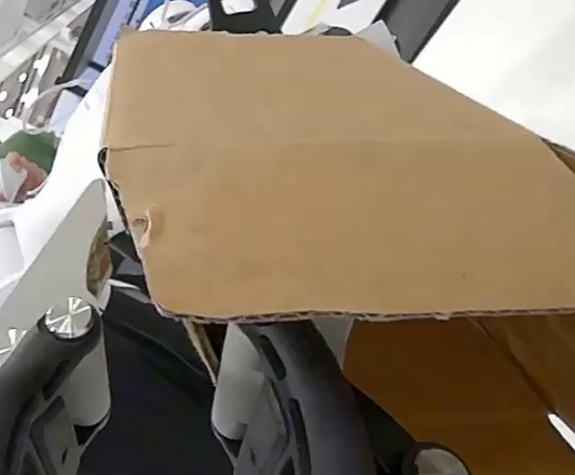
Tell me the distance from the viewpoint to point <553, 77>.
a: 371.6 cm b: 175.4 cm c: 82.8 cm d: 39.1 cm
d
How far is point <370, 463> to point <25, 450>?
a: 4.6 cm b: 2.9 cm
a
Please report the distance between the lens and point <25, 450>.
a: 6.8 cm b: 4.2 cm
a
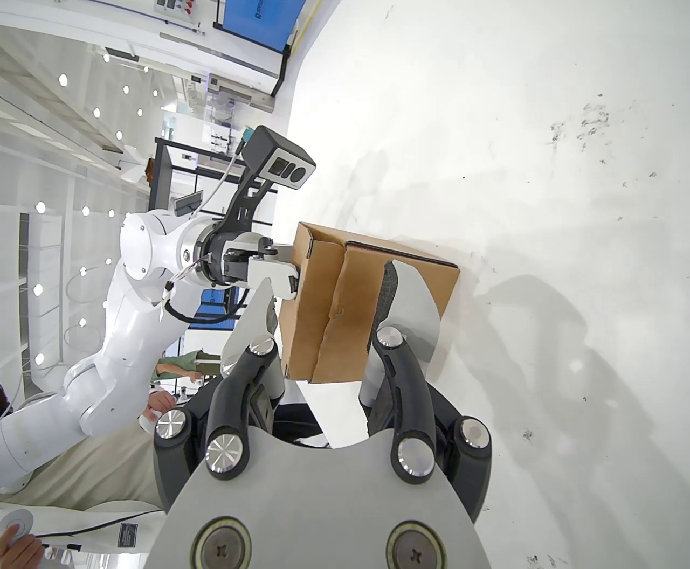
Tell me the distance from the viewpoint to point <201, 30>.
a: 322.2 cm b: 168.6 cm
a
How far is point <201, 30> to point <504, 143>?
a: 471.0 cm b: 1059.0 cm c: 314.1 cm d: 706.3 cm
a
Please report the distance between the lens and point <102, 518>.
a: 102.7 cm b: 51.6 cm c: 204.2 cm d: 26.0 cm
b
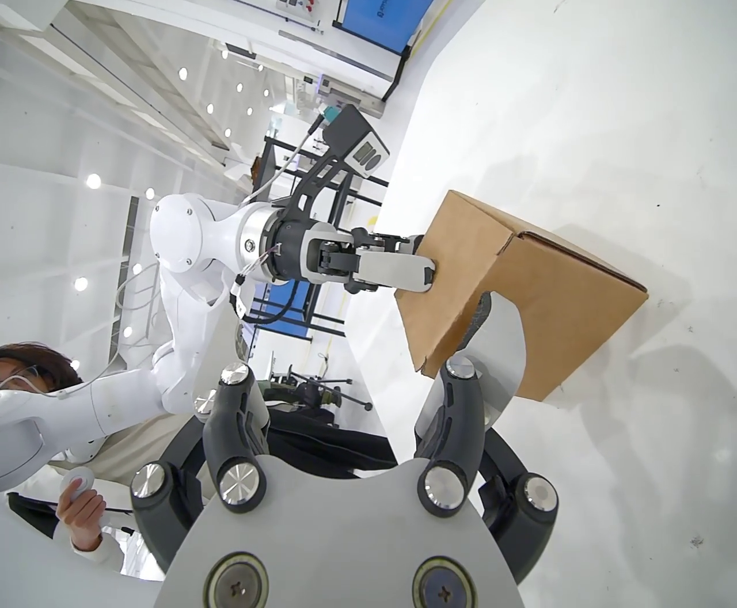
Tell me the distance from the viewpoint to point <364, 154>.
a: 49.6 cm b: 22.7 cm
b
How far is point <364, 154> to point <145, 163>?
a: 1051.9 cm b: 507.7 cm
b
Please report the distance between the lens and point <634, 387>.
a: 48.7 cm b: 11.3 cm c: 23.5 cm
b
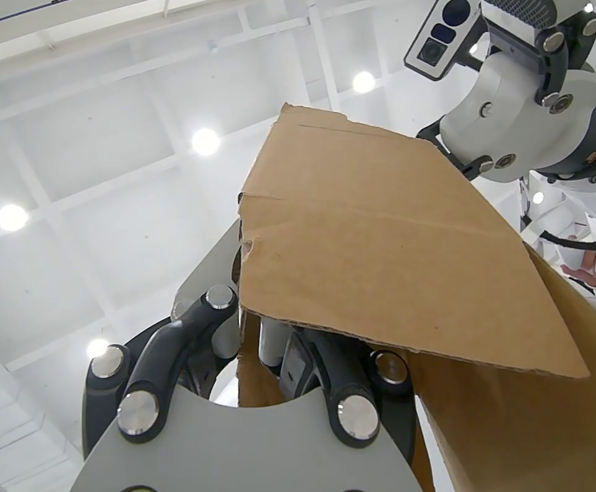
Tell me the distance from the viewpoint to point <166, 348>.
a: 7.4 cm b: 15.7 cm
a
How far is point <184, 68> to point <56, 305>?
a: 320.3 cm b: 186.2 cm
a
Please report the distance between the lens and point <479, 13>.
a: 10.5 cm b: 3.3 cm c: 18.9 cm d: 5.9 cm
c
